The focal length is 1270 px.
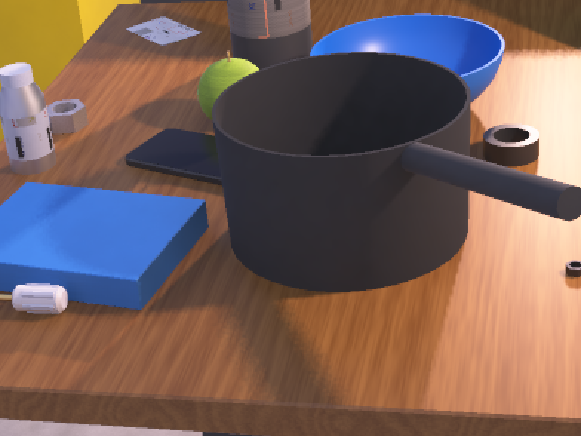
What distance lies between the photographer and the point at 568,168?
3.649 ft

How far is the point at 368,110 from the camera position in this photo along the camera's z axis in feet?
3.61

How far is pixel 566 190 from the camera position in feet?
2.54

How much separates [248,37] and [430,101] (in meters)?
0.34

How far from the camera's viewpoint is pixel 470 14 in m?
1.46

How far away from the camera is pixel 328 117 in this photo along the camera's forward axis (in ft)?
3.62

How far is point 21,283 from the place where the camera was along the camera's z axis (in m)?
0.99

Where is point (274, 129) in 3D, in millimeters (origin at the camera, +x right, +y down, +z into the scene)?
(-14, -75, 1091)

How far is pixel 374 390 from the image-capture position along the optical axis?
2.799 ft

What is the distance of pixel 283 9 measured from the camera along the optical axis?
4.362 ft

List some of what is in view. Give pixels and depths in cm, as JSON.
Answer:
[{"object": "nut", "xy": [67, 116], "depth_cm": 125.9}, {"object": "screwdriver", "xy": [22, 298], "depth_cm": 96.1}, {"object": "bottle", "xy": [25, 120], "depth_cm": 116.6}]

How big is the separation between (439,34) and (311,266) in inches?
16.61

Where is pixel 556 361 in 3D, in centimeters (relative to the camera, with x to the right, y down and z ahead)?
(17.9, 9.6, 86.8)
